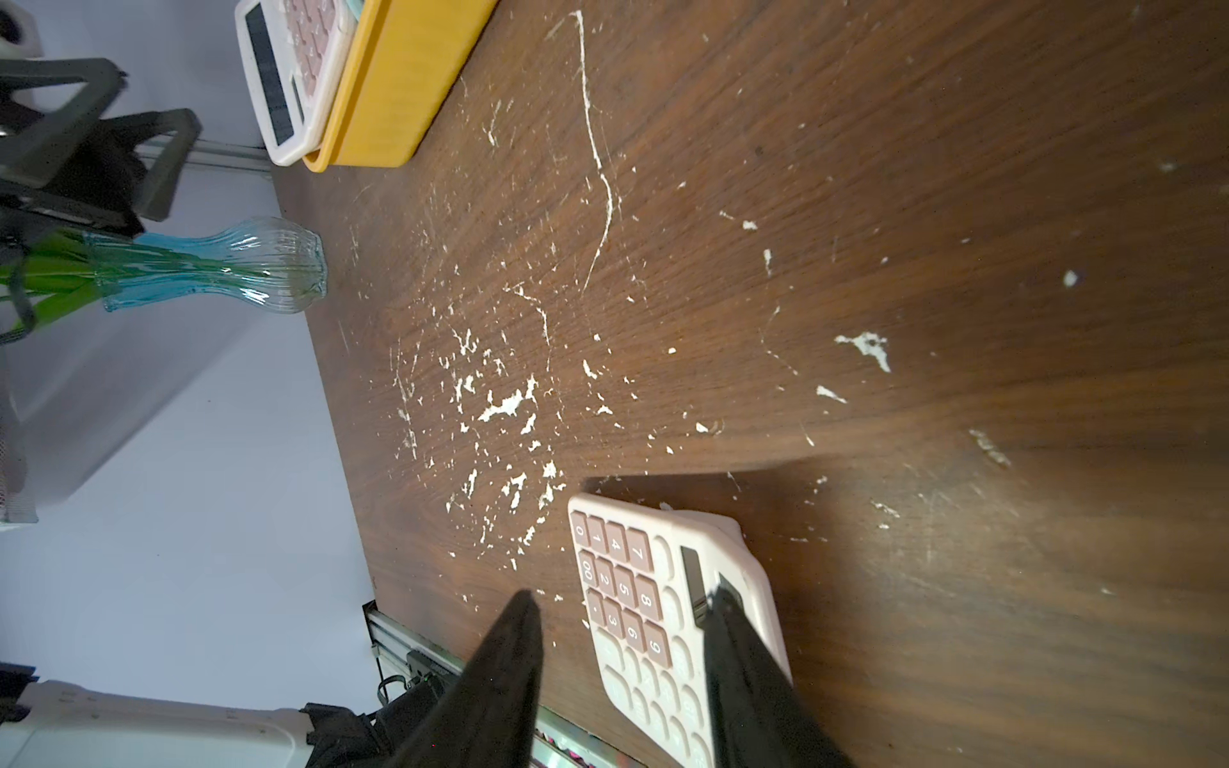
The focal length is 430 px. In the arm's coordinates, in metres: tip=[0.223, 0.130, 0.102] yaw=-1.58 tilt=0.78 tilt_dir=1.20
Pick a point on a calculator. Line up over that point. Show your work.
Calculator: pixel (655, 558)
Where the gripper would land: (793, 475)
Offset right in the image ≈ -0.049 m
Offset up in the image ≈ -0.044 m
Image right, in the arm's axes = (cos(yaw), sin(yaw)) = (cos(-1.58), sin(-1.58)) = (-0.009, -1.000)
Image up, in the arm's axes = (-sin(yaw), cos(yaw)) = (1.000, -0.009)
Move = offset right × image right + offset up × image up = -0.049 × (-0.009, -1.000) + (-0.044) × (1.000, -0.009) = (-0.044, 0.049) m
New position = tip + move = (0.223, 0.130) + (-0.044, 0.049) = (0.179, 0.179) m
Distance to move = √((-0.044)² + 0.049²) = 0.066 m
Lined up before moving (within 0.02 m)? 0.066 ≥ 0.02, so no
